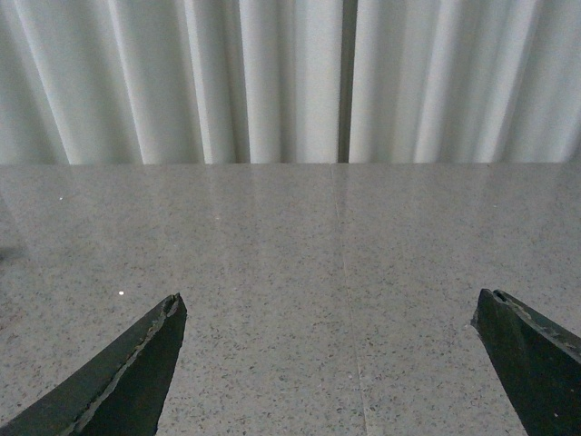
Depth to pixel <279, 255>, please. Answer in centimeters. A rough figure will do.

39

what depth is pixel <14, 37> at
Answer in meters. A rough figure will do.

0.60

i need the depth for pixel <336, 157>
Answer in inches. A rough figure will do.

25

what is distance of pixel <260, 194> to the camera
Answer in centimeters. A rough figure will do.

53

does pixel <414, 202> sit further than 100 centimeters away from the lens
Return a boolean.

false

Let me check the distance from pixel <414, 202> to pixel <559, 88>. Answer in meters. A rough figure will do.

0.34

